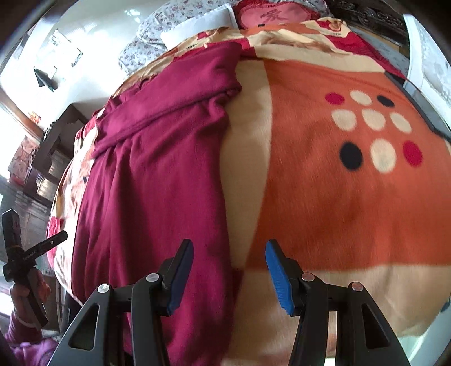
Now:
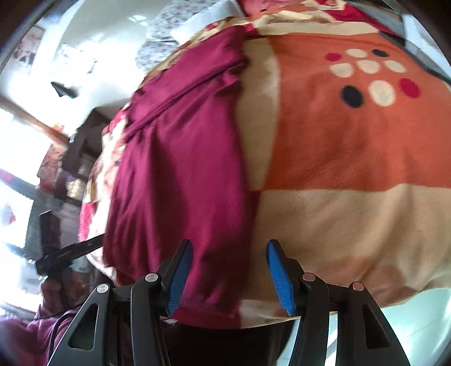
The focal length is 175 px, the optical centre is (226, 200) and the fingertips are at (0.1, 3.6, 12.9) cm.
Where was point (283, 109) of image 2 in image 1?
[275, 164]
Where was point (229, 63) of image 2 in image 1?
[219, 90]
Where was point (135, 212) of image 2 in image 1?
[104, 254]
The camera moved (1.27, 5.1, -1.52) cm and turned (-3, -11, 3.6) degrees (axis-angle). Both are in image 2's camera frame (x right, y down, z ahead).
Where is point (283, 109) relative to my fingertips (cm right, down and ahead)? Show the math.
Same point in image 1: (275, 164)
Lens distortion: too large to triangulate
Depth by eye ≈ 16.2 cm
Right of the camera ≈ 6.1 cm
Down from the camera ≈ -9.8 cm
From the fingertips = (right, down, depth) − fingertips = (6.1, -9.8, 16.2) − (0.1, 3.6, 12.9) = (6.0, -13.4, 3.3) cm
Is that point where the fingertips would close? no
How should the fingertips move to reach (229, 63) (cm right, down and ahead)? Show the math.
Same point in image 1: (219, 90)
Lens distortion: too large to triangulate
Depth by eye ≈ 21.2 cm
Right of the camera ≈ 0.5 cm
Down from the camera ≈ -21.4 cm
From the fingertips = (right, down, depth) − fingertips = (0.5, -21.4, 21.2) − (0.1, 3.6, 12.9) = (0.4, -25.0, 8.3) cm
Is that point where the fingertips would close? no
